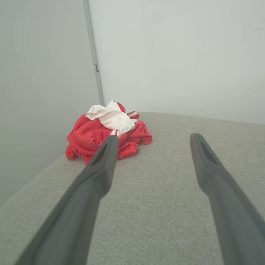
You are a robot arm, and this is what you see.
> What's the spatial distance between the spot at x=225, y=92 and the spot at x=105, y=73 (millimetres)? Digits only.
541
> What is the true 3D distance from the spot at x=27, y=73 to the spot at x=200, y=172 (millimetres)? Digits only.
661
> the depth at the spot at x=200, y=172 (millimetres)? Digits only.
83
